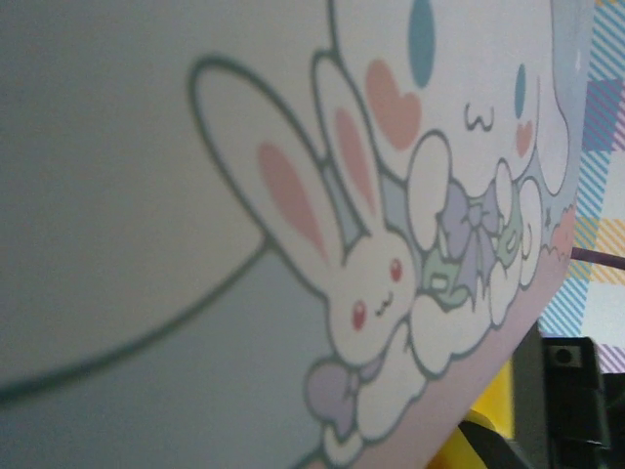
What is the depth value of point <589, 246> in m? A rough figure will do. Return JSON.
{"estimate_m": 0.52}
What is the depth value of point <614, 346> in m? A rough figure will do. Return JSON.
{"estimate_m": 0.52}
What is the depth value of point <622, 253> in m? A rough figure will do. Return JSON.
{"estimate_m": 0.50}
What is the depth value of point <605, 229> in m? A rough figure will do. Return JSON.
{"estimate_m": 0.51}
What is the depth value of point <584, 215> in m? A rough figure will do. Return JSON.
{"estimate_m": 0.52}
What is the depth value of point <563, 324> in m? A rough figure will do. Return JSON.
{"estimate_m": 0.55}
